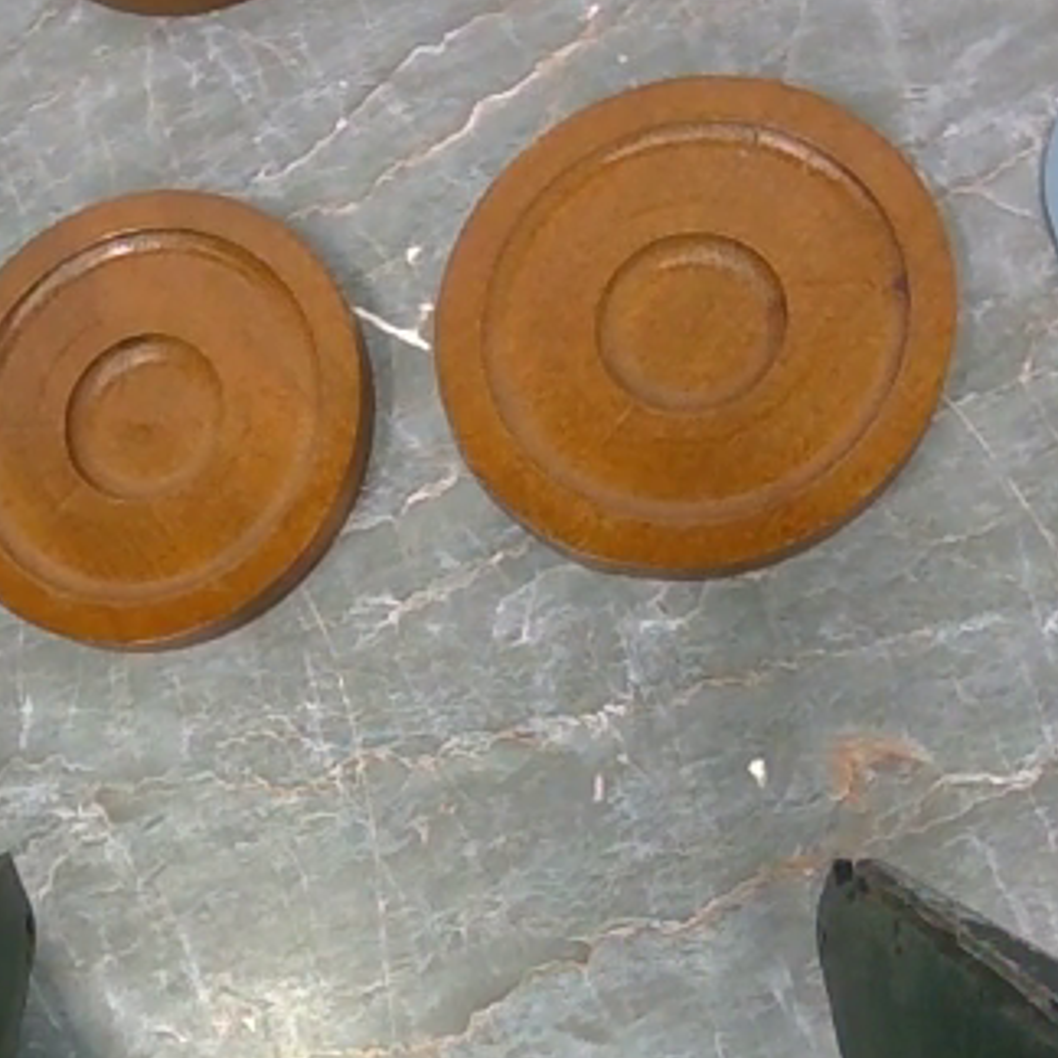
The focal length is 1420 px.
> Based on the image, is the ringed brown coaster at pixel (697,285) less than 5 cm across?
No
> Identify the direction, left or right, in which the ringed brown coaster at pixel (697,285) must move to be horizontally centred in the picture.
Left
